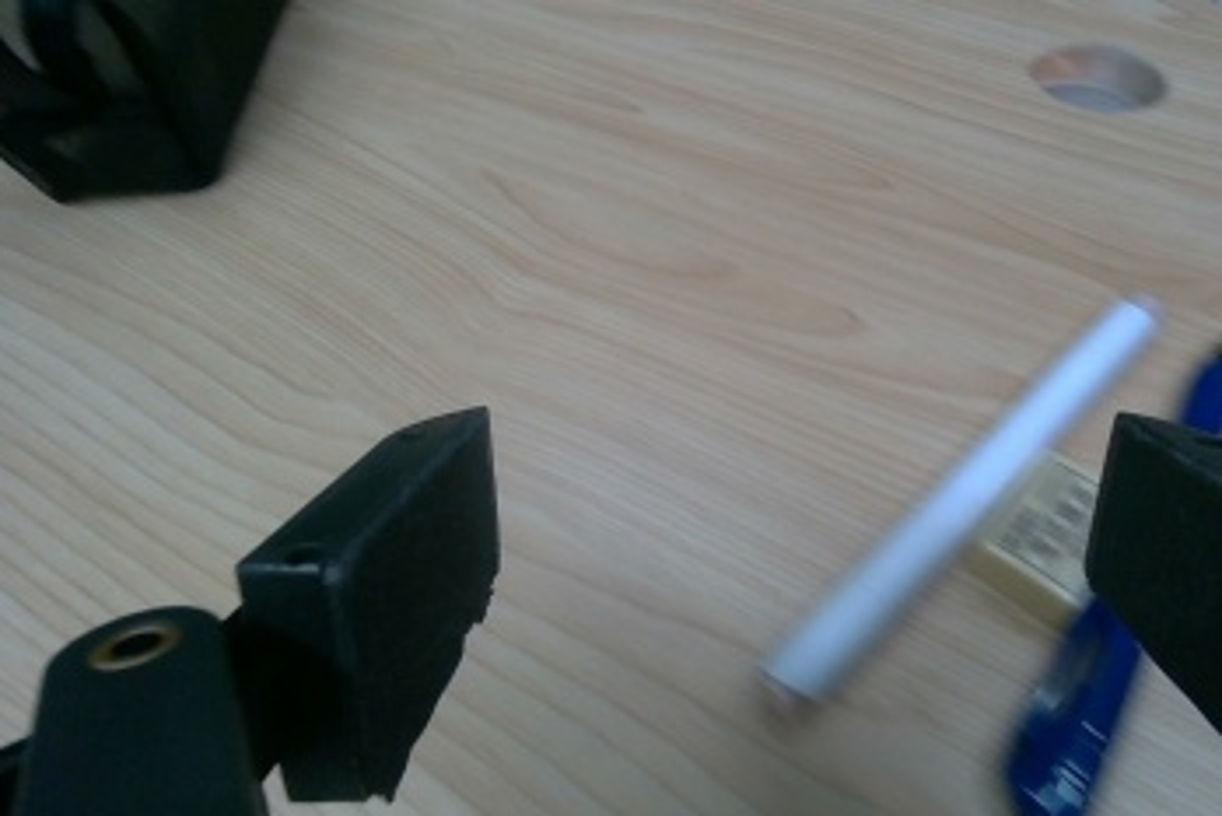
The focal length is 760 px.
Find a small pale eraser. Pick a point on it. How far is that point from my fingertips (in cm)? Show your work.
Where the fingertips would meet: pixel (776, 464), depth ≈ 11.2 cm
Small pale eraser: pixel (1024, 555), depth ≈ 15.5 cm
Forward = object depth - fingertip depth = 15.5 - 11.2 = 4.3 cm
Right of the fingertips ≈ 5.4 cm
Down from the fingertips ≈ 2.1 cm
Straight-line distance = sqrt(forward^2 + right^2 + down^2) = sqrt(4.3^2 + 5.4^2 + 2.1^2) = 7.2 cm
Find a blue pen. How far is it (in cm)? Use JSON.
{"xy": [1066, 733], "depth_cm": 13.6}
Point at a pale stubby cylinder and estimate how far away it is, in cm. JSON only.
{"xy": [845, 628], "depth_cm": 14.9}
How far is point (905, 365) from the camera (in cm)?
20.2
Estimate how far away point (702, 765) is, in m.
0.143
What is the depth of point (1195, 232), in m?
0.232
